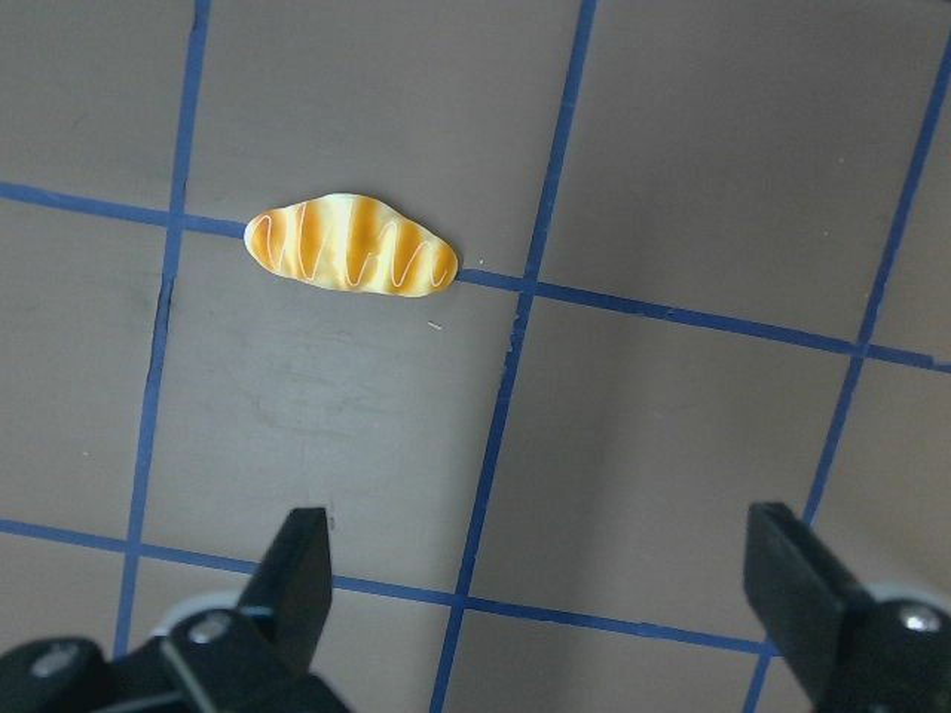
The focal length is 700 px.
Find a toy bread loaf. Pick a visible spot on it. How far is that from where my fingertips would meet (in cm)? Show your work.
Where the fingertips would meet: at (537, 522), depth: about 15.9 cm
Toy bread loaf: at (352, 247), depth: about 42.9 cm
Forward = object depth - fingertip depth = 42.9 - 15.9 = 27.0 cm
Right of the fingertips: about -9.5 cm
Down from the fingertips: about -10.5 cm
Distance = sqrt(forward^2 + right^2 + down^2) = sqrt(27.0^2 + (-9.5)^2 + (-10.5)^2) = 30.5 cm
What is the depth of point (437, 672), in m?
0.52
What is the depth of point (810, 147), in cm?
45.6
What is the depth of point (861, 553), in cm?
51.1
